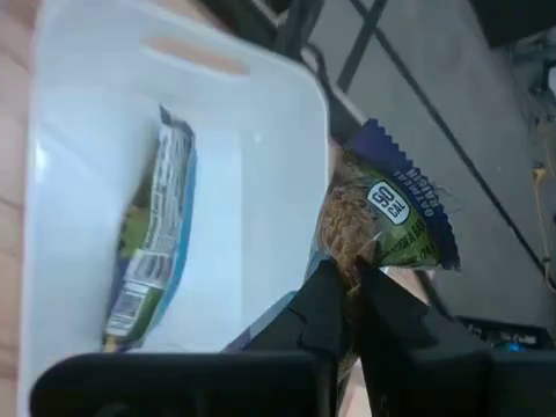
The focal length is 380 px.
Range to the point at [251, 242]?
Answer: ~0.253 m
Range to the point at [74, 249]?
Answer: ~0.212 m
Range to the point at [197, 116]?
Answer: ~0.259 m
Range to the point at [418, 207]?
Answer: ~0.097 m
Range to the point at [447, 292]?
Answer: ~1.939 m
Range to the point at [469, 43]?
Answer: ~2.393 m
